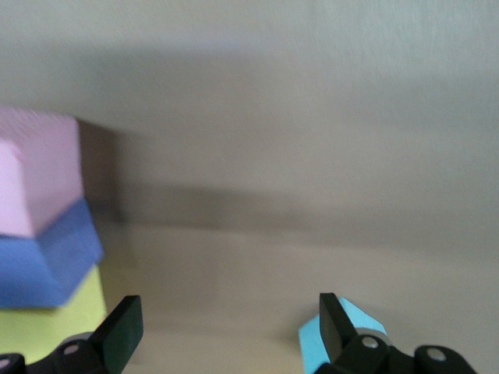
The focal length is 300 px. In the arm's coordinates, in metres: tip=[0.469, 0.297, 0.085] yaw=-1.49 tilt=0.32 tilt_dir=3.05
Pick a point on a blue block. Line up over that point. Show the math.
Blue block: pixel (44, 268)
Spot straight below the gripper: (242, 216)
Gap right in the picture: about -0.127 m
Gap up in the picture: about -0.008 m
Picture right, in the arm's axes = (cos(yaw), sin(yaw)) = (cos(-1.49), sin(-1.49)) = (0.081, -0.997)
Picture up, in the arm's axes = (-sin(yaw), cos(yaw)) = (0.997, 0.081)
Move = gap right * picture right + gap up * picture up = -0.127 * (0.081, -0.997) + (-0.008) * (0.997, 0.081) = (-0.018, 0.126) m
New position = tip + move = (0.469, 0.297) + (-0.018, 0.126) = (0.451, 0.423) m
Distance to move = sqrt((-0.018)^2 + 0.126^2) = 0.127 m
Lined up already (within 0.02 m)? 0.127 >= 0.02, so no
